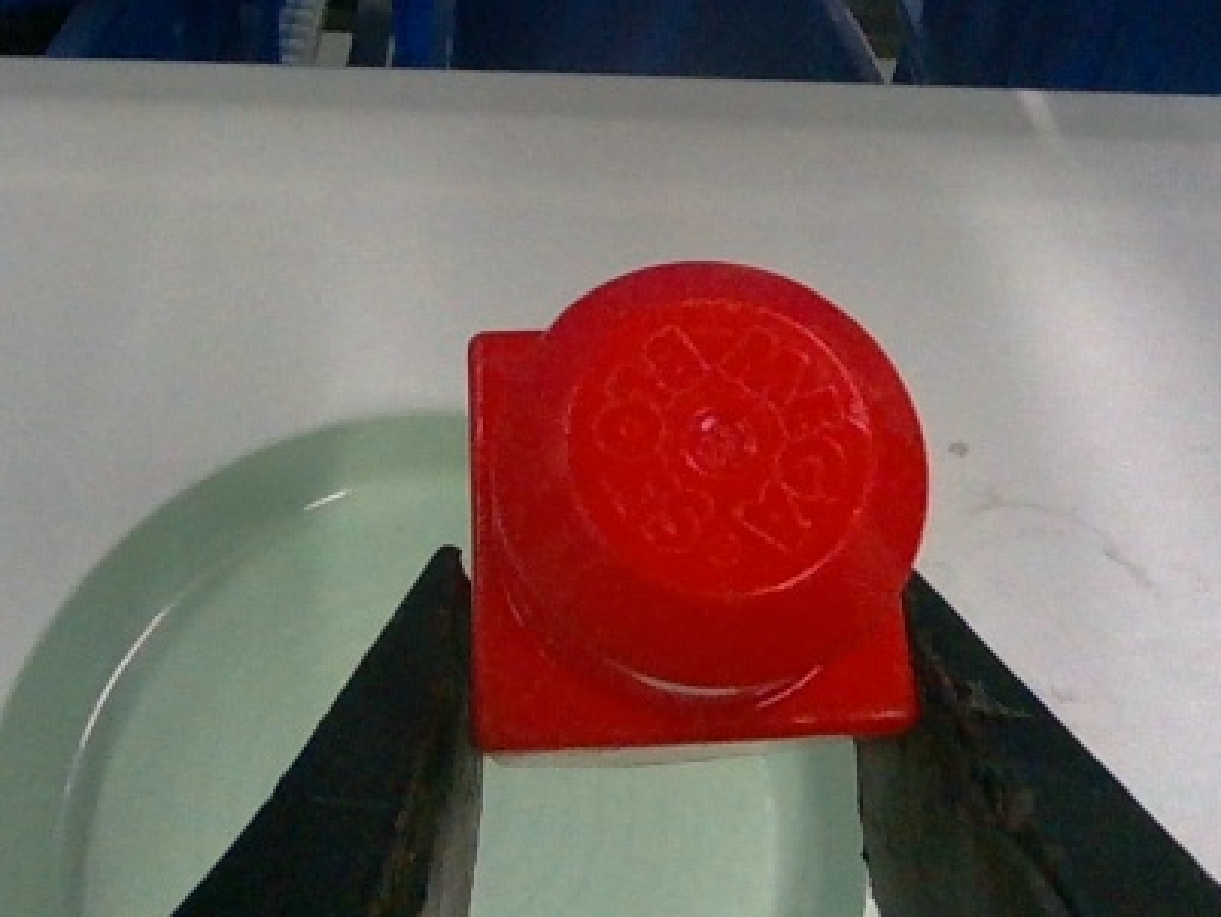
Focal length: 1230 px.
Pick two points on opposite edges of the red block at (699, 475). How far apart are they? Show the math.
True span ≈ 3.2 cm
Edges: (695, 262), (704, 742)
Span in pixels = sqrt((704 - 695)^2 + (742 - 262)^2) = 480 px
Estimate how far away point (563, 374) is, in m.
0.079
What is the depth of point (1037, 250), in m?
0.402
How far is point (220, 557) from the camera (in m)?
0.288
